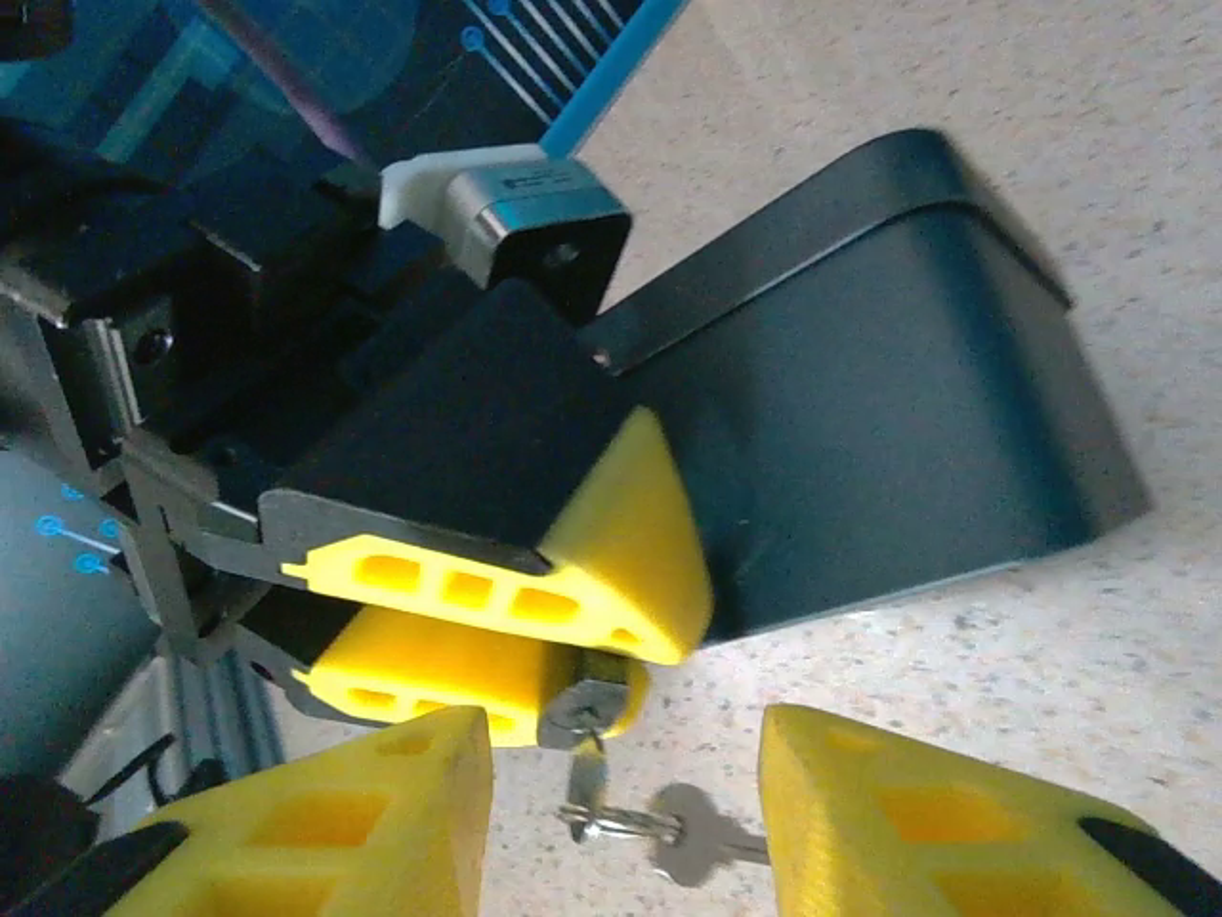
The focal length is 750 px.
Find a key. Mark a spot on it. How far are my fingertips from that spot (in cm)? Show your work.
Where the fingertips would meet: pixel (624, 744), depth ≈ 9.3 cm
Key: pixel (711, 841), depth ≈ 25.3 cm
Forward = object depth - fingertip depth = 25.3 - 9.3 = 16.0 cm
Right of the fingertips ≈ 3.2 cm
Down from the fingertips ≈ 9.3 cm
Straight-line distance = √(forward² + right² + down²) = √(16.0² + 3.2² + 9.3²) = 18.8 cm
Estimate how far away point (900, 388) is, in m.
0.13
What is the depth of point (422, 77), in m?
0.62
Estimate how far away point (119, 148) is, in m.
0.53
